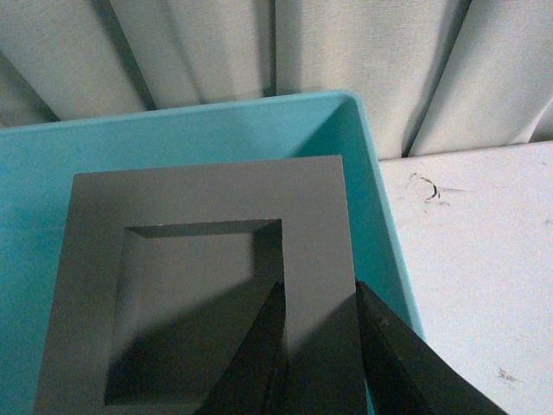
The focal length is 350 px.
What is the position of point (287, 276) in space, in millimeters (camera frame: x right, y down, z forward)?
(3, 17, 90)

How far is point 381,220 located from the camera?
155 mm

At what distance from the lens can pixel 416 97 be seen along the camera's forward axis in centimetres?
25.5

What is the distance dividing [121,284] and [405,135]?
26.4 centimetres

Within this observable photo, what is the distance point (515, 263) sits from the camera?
0.246 metres

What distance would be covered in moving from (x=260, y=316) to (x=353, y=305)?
0.024 m

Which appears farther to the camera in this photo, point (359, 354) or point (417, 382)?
point (359, 354)

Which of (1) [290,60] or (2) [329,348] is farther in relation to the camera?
(1) [290,60]

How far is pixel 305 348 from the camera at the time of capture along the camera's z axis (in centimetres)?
8.5

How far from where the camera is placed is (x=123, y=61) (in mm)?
213

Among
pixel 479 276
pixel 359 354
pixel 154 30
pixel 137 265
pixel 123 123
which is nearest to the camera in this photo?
pixel 359 354

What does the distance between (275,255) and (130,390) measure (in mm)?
56

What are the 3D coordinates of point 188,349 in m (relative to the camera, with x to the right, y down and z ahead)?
(-0.025, 0.040, 0.098)

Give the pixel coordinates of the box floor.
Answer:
[24,294]

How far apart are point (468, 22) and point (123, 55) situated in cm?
20.9

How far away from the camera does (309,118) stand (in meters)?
0.216

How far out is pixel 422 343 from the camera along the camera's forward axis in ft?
0.236

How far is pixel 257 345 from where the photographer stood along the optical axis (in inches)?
2.85
